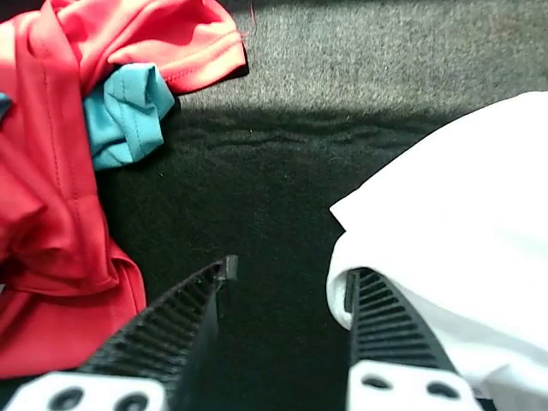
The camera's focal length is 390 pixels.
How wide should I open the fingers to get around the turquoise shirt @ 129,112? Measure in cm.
4.6 cm
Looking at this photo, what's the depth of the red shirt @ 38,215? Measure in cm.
16.0 cm
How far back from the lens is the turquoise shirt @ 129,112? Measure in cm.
20.6 cm
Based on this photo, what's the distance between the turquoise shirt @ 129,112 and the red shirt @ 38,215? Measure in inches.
2.9 in
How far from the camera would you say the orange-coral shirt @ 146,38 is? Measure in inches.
8.2 in
